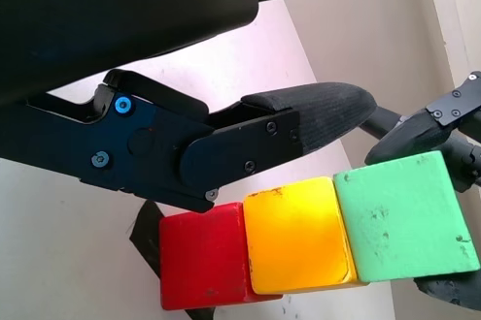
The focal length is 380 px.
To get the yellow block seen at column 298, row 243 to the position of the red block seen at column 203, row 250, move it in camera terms 4.2 centimetres left, 0.9 centimetres down and 1.7 centimetres forward.
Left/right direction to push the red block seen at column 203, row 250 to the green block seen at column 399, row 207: right.
